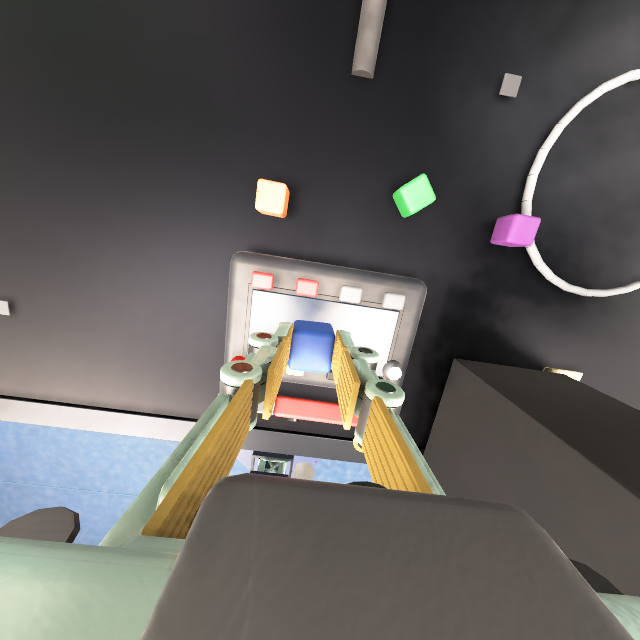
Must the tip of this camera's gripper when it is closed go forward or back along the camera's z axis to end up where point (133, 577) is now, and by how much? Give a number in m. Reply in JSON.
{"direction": "back", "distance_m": 0.174}

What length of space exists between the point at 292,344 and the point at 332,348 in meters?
0.036

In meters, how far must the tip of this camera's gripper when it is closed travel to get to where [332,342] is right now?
0.024

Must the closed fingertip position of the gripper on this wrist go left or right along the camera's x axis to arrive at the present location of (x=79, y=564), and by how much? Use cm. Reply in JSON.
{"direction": "left", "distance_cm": 2.3}

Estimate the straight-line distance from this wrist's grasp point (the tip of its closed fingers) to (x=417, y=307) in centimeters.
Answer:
23.0

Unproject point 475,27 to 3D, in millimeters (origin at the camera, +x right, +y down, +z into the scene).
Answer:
(202, -380, 319)

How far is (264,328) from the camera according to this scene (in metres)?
0.369

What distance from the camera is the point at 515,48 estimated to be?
325 mm

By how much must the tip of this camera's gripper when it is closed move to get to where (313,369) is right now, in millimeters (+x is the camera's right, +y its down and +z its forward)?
(0, 17, 20)

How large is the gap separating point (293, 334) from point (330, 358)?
40 mm

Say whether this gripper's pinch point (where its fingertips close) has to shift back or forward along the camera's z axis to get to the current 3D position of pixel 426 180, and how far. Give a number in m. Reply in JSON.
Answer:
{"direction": "forward", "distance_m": 0.125}

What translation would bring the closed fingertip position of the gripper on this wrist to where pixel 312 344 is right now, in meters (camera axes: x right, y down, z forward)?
(0.000, -0.006, 0.013)

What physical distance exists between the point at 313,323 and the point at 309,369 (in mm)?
45

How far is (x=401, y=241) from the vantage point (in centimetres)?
38.6

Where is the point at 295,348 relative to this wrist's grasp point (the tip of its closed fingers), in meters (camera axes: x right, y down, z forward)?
(-0.015, -0.003, 0.014)

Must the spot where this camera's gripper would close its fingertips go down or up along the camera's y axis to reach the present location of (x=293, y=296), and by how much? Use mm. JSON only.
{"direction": "up", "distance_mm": 62}

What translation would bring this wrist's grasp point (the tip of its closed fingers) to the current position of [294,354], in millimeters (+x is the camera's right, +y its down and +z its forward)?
(-16, 3, 15)

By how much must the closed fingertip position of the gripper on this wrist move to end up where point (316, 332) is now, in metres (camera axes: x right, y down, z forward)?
(0.003, -0.017, 0.013)

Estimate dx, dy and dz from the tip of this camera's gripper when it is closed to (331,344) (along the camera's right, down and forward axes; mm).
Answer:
(17, -6, 15)

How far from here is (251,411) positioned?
0.421 feet
